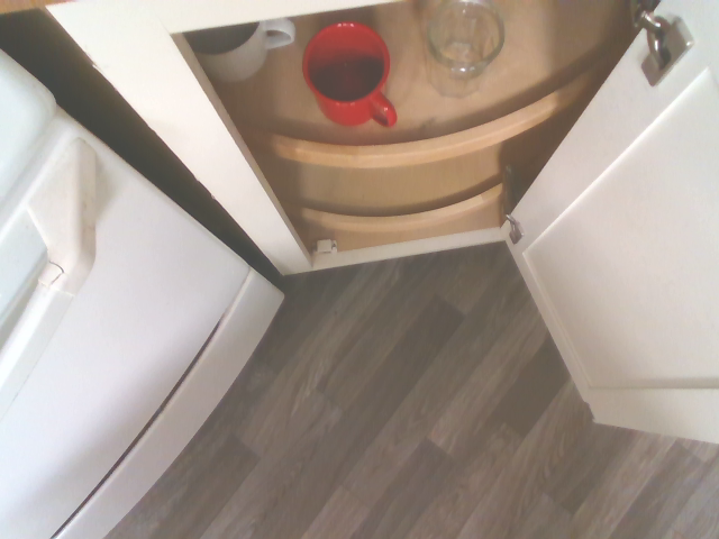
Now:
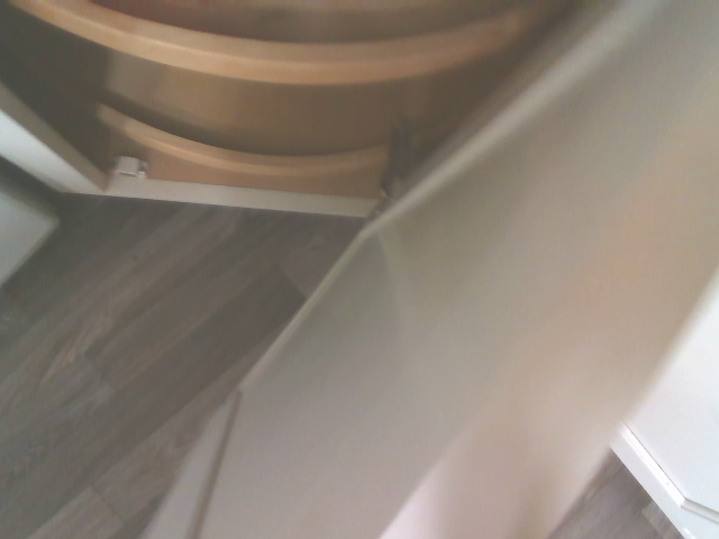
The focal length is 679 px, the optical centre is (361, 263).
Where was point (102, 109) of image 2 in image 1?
[305, 211]
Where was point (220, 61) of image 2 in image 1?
[406, 156]
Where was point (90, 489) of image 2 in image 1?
[341, 487]
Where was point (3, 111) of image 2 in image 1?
[283, 218]
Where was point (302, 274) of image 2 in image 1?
[457, 297]
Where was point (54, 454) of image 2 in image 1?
[311, 466]
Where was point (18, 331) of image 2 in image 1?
[268, 381]
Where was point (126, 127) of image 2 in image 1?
[322, 219]
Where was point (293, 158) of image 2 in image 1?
[437, 211]
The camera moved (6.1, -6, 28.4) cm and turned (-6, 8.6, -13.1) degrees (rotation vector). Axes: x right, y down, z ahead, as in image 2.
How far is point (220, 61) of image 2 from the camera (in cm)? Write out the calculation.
Match in image 1: (406, 156)
Lens distortion: small
Corrected for the turn = (406, 156) rotated by (6, -8.6, 13.1) degrees = (336, 84)
Shift in x = 336 - 220 = 116 px
Pixels from centre = 336 - 361 = -25 px
Depth = (focal length * move right - pixels from centre * move ahead) / shift = (679 * 6.1 - (-25) * 28.4) / 116 = (4141.9 - (-710)) / 116 = 4851.9 / 116 = 41.8 cm
